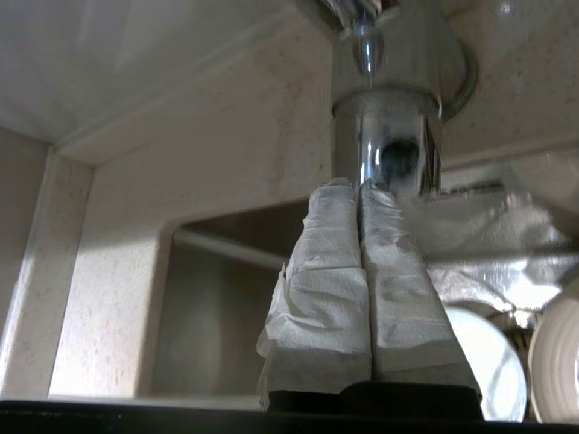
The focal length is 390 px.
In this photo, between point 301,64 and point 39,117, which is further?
point 39,117

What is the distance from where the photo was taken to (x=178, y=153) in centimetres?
34.1

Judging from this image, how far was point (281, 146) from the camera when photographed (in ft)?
0.855

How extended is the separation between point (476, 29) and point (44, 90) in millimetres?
333

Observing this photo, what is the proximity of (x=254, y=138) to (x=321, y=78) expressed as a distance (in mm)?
63

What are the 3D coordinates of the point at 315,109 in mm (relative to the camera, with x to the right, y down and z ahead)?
(17, -69, 249)

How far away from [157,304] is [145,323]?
0.68 inches

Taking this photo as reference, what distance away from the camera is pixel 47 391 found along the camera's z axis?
0.384 m

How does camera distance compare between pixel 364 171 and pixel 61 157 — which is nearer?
pixel 364 171

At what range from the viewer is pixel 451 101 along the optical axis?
0.190m

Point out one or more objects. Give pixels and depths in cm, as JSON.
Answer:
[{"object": "bowl", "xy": [488, 361], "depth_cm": 29.9}]

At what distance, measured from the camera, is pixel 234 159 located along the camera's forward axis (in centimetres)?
29.1

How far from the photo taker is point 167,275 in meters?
0.326

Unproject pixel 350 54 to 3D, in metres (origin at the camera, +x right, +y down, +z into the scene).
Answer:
(0.024, -0.065, 0.153)

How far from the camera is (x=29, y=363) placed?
0.380 metres

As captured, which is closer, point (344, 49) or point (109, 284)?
point (344, 49)

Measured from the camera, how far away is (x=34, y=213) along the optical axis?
41.3 cm

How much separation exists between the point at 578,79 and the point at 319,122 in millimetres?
137
